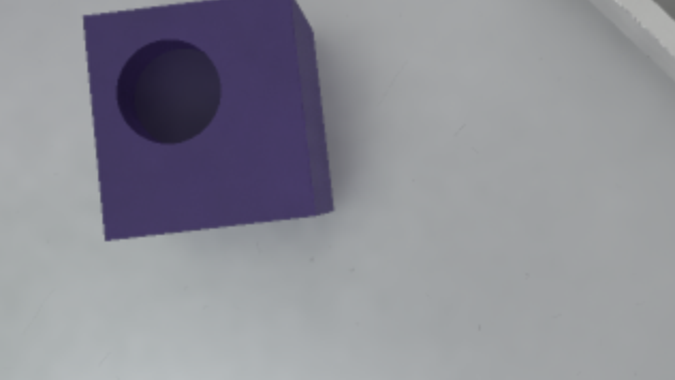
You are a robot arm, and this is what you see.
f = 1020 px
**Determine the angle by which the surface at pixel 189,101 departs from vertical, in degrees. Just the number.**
90

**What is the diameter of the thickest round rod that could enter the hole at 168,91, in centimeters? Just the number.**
3.2

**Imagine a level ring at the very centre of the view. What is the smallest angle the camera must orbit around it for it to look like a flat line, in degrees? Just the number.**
86

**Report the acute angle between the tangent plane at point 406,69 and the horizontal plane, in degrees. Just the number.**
0

